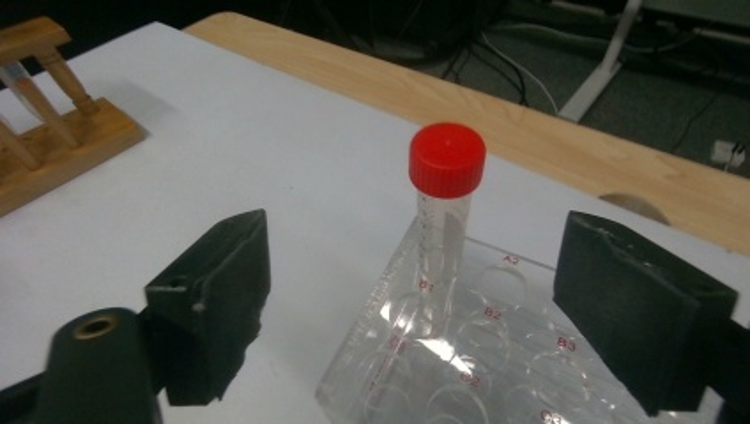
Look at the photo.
### open gripper how much for the red cap? Tell me briefly.
About 1.9 cm, judging by the image.

